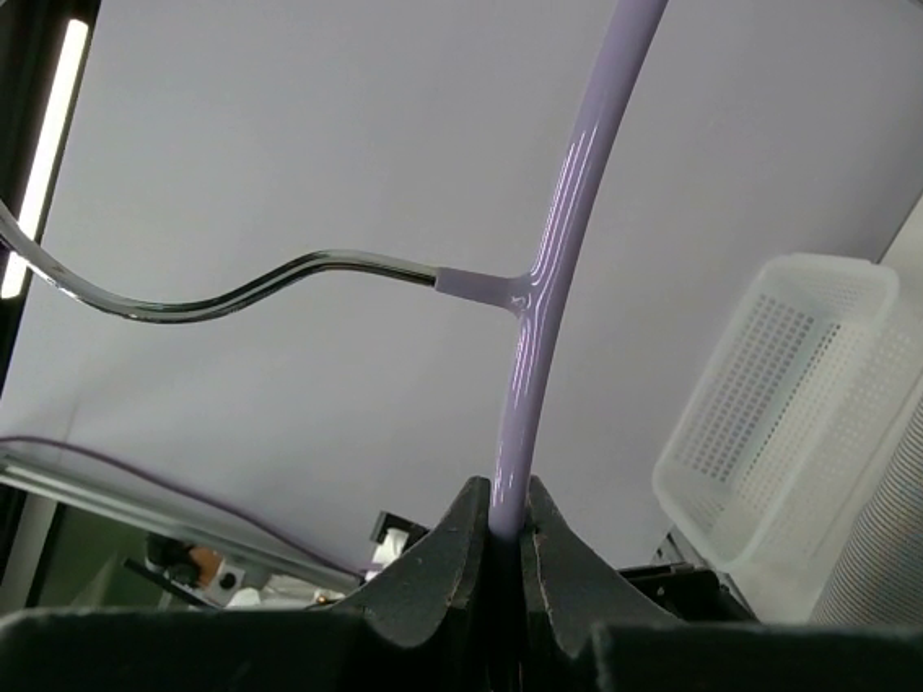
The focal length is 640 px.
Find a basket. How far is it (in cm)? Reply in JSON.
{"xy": [816, 365], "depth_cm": 81.5}
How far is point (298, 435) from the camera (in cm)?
86.9
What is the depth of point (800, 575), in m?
0.702
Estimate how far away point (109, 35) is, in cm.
68.5
